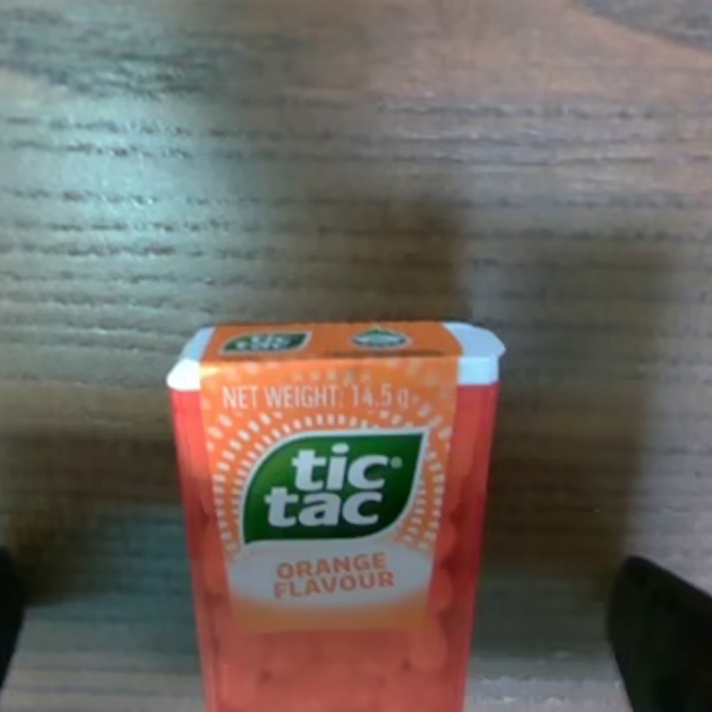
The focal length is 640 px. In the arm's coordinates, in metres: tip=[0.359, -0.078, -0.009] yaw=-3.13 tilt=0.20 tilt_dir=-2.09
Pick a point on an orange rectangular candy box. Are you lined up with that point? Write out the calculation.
Orange rectangular candy box: at (335, 414)
Going straight down, the gripper lands at: (302, 595)
Offset right in the image: about 0.003 m
Offset up in the image: about 0.036 m
Image right, in the arm's axes = (cos(yaw), sin(yaw)) = (cos(-3.13), sin(-3.13)) = (-1.000, -0.012)
Image up, in the arm's axes = (-sin(yaw), cos(yaw)) = (0.012, -1.000)
Move = offset right * image right + offset up * image up = 0.003 * (-1.000, -0.012) + 0.036 * (0.012, -1.000) = (-0.003, -0.036) m
New position = tip + move = (0.359, -0.078) + (-0.003, -0.036) = (0.356, -0.114) m
Length of the move = sqrt((-0.003)^2 + (-0.036)^2) = 0.036 m
Lined up (within 0.02 m)? 0.036 >= 0.02, so no
